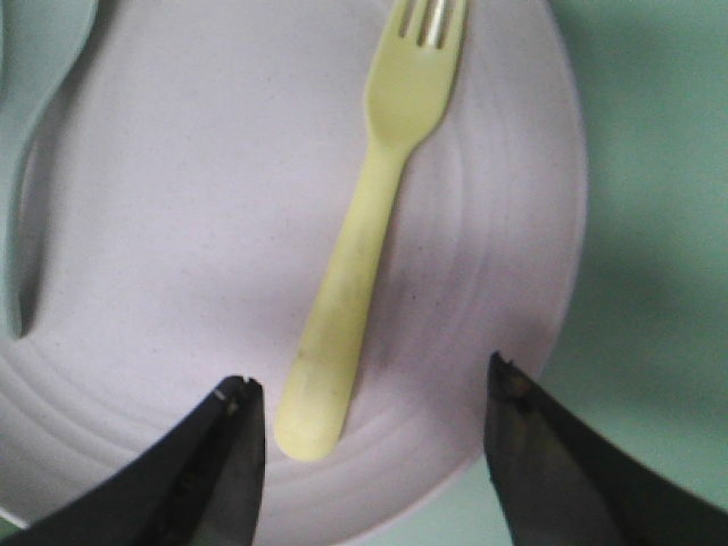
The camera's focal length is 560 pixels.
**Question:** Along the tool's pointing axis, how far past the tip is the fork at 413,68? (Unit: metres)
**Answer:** I'd say 0.084 m.

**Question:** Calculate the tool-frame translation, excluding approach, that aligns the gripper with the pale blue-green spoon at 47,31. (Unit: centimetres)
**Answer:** Shift 10.5 cm to the left and 7.6 cm up.

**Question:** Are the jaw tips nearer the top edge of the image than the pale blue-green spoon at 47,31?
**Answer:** No.

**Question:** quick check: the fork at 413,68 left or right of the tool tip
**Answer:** Right.

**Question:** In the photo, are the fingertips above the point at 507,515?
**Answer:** Yes.

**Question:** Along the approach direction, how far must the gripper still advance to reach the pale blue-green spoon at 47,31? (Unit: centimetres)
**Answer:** 9.7 cm ahead.

